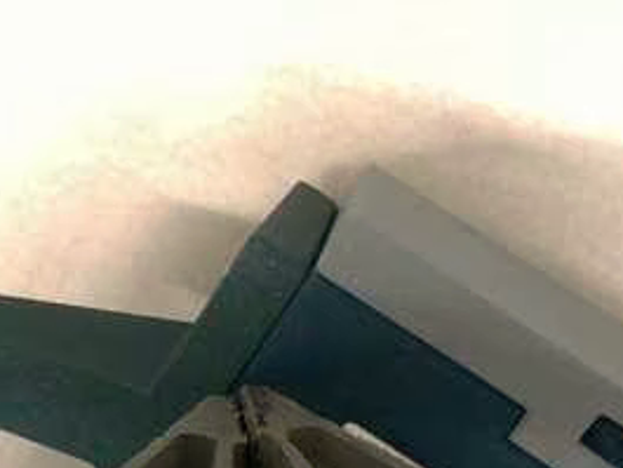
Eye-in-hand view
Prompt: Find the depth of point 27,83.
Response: Around 243 mm.

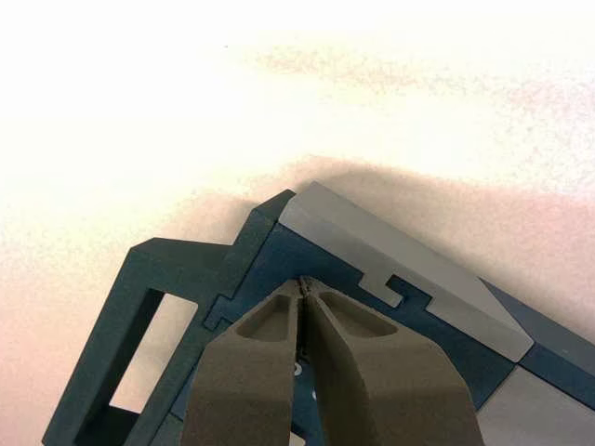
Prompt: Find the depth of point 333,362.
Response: Around 99 mm.

